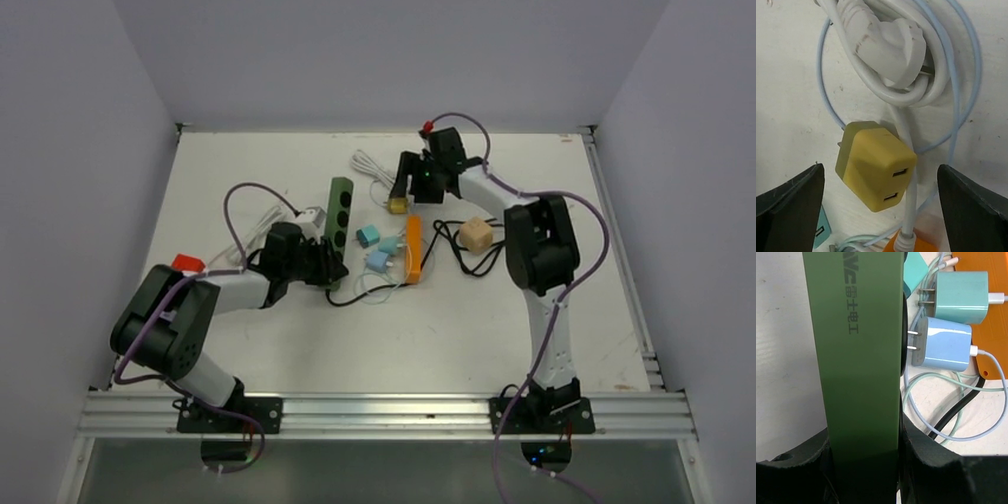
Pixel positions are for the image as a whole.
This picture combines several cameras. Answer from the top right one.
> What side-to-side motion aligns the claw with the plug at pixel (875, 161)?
I'd say 0.3 cm to the left.
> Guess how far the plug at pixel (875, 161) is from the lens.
Around 14.8 cm.
